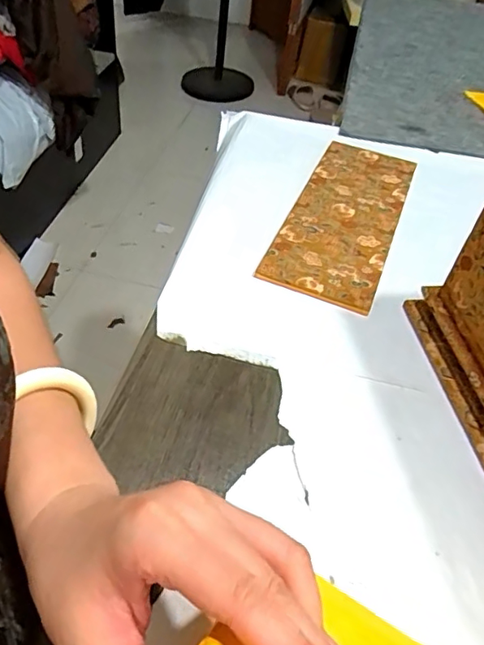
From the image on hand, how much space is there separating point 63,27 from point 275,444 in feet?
4.178

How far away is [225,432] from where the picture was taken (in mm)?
379

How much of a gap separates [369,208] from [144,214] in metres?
1.317

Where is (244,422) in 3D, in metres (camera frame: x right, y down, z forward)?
(0.001, 0.071, 0.384)

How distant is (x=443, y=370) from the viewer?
0.429 metres

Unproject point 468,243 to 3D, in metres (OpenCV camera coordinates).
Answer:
(0.171, -0.061, 0.409)

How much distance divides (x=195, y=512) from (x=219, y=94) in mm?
2640

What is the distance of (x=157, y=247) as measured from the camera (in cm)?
172.2

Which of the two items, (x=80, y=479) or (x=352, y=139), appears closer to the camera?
(x=80, y=479)

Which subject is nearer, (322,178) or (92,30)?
(322,178)

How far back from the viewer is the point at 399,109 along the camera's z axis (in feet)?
2.442

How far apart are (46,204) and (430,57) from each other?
1348 mm

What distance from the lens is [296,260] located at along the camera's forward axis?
50.4cm

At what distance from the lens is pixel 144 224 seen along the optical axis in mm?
1783

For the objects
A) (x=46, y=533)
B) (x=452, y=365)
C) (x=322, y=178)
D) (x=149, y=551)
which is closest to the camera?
(x=149, y=551)

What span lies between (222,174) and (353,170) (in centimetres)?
15.6

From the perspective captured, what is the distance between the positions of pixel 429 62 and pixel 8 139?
0.945m

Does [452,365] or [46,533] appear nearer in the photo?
[46,533]

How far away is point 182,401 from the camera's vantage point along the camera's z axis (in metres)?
0.389

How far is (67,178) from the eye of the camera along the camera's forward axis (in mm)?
1728

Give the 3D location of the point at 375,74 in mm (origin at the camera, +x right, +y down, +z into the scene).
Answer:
(209, -395, 830)

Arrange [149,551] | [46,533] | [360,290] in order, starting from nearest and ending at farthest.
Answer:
[149,551] → [46,533] → [360,290]

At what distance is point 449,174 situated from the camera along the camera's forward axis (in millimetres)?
661
